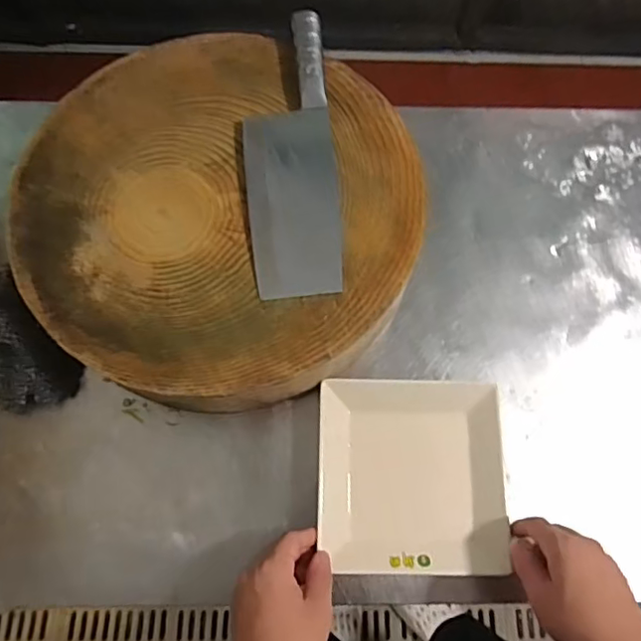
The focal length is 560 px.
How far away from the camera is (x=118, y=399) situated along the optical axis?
2.078 ft

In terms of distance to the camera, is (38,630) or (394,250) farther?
(38,630)

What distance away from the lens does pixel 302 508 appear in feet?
1.93

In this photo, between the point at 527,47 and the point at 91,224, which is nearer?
the point at 91,224

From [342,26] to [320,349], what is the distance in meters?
1.56

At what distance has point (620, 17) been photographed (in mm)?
1739

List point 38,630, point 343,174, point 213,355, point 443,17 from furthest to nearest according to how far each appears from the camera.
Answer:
1. point 443,17
2. point 38,630
3. point 343,174
4. point 213,355

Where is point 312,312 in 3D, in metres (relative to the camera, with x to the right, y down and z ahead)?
(-0.007, -0.008, 0.539)

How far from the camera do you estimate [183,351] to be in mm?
533

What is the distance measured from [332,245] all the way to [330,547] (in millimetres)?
294

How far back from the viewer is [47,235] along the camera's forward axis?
1.860 feet

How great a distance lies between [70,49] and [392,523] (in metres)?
2.09

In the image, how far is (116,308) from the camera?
0.55 metres

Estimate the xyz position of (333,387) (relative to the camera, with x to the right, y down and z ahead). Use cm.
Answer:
(1.4, 7.0, 59.4)

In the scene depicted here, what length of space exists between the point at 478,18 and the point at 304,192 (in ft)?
4.99

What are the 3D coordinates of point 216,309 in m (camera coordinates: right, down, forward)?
(-0.101, -0.011, 0.548)

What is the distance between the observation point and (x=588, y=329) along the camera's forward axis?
0.65 metres

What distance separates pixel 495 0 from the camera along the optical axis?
5.537 ft

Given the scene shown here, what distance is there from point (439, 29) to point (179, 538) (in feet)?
5.74

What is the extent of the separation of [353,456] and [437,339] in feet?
0.56

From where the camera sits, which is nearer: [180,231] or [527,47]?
[180,231]

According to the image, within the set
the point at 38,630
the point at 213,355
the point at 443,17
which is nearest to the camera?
the point at 213,355

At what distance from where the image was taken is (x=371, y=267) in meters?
0.56
